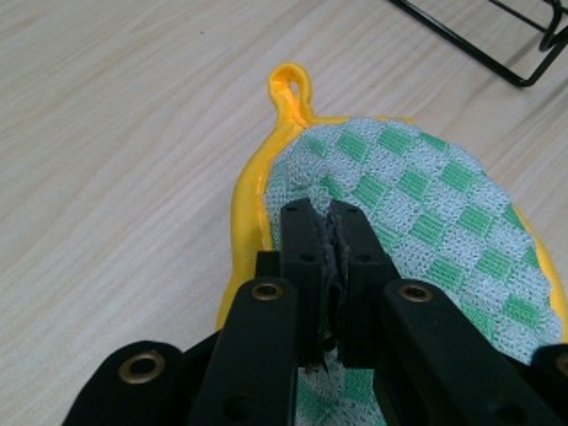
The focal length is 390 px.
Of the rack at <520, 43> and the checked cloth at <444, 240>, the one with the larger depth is the rack.
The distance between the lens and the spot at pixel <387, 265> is 3.1 inches.
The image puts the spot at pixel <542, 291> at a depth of 4.6 inches.
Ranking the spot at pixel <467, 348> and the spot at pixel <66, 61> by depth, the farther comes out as the spot at pixel <66, 61>.
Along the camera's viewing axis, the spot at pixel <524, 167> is 7.5 inches out.
